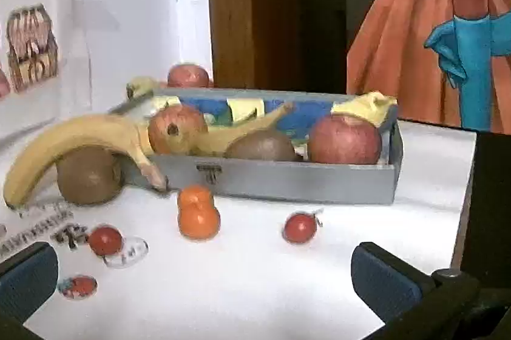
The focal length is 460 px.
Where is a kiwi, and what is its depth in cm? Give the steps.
Pixel: (89, 172)
Endpoints: (89, 146), (89, 205)
Size in the image = 205 - 146 = 59 px
Real size ≈ 5.6 cm
Depth = focal length · real size / size in the image = 460 · 5.6 / 59 = 43.7 cm
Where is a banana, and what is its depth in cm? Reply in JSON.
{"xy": [116, 133], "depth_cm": 42.7}
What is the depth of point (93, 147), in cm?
42.9
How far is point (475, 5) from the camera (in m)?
0.701
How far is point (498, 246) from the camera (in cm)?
81.1
